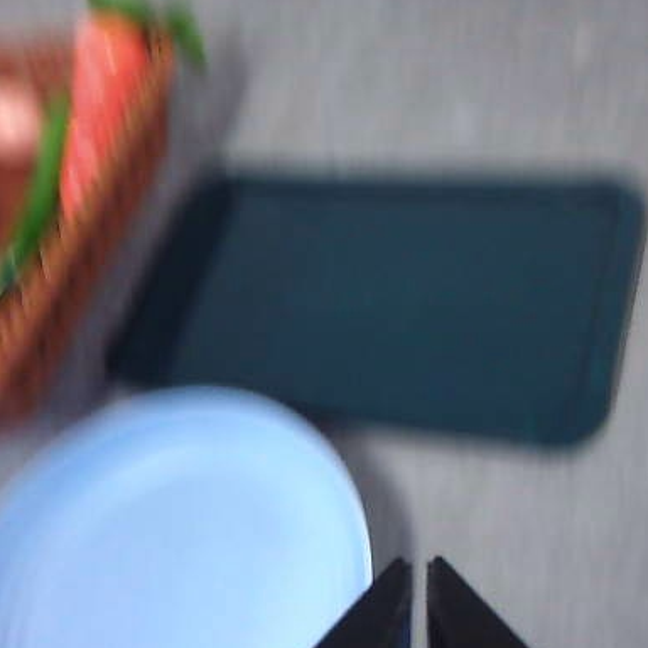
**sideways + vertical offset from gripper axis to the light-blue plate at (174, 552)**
Left: 112mm, down: 123mm

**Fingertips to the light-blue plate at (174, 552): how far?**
Around 260mm

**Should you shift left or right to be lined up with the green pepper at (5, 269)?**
Left

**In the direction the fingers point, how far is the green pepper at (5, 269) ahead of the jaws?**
Around 340mm

